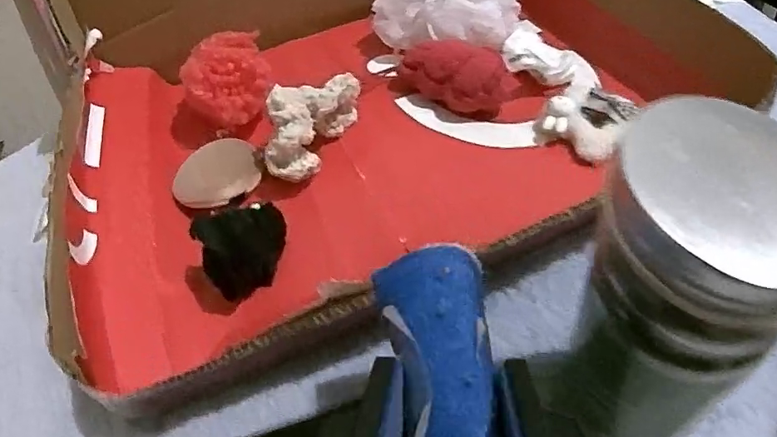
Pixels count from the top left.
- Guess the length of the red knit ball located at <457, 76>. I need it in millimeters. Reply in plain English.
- 73mm, roughly.
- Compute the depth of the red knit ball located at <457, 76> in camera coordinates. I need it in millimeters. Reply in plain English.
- 274mm.
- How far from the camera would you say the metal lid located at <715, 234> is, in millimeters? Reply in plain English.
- 85mm from the camera.
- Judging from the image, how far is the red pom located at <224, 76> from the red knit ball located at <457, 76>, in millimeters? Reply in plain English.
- Around 134mm.
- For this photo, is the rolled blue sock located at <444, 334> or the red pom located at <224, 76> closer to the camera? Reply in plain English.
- The rolled blue sock is closer to the camera.
